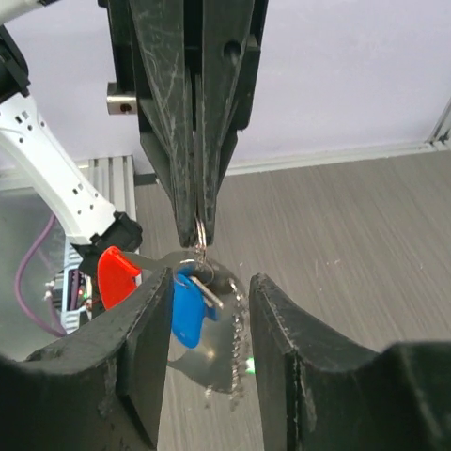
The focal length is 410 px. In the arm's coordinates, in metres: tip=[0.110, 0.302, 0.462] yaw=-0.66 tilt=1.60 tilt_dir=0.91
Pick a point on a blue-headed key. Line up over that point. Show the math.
Blue-headed key: pixel (184, 305)
Going straight down, the gripper lands: below the image
Gap right in the image ≈ -0.010 m
Gap up in the image ≈ 0.008 m
Image right, in the arm's axes = (cos(yaw), sin(yaw)) = (cos(-0.66), sin(-0.66)) = (0.790, -0.613)
Image up, in the arm's axes = (-sin(yaw), cos(yaw)) = (0.613, 0.790)
Move = gap right * image right + gap up * image up = -0.010 * (0.790, -0.613) + 0.008 * (0.613, 0.790) = (-0.003, 0.012) m
Goal = tip + move = (0.110, 0.302) + (-0.003, 0.012) = (0.107, 0.314) m
Length of the move = sqrt((-0.003)^2 + 0.012^2) = 0.012 m
Lined up already (within 0.02 m)? 0.012 < 0.02, so yes
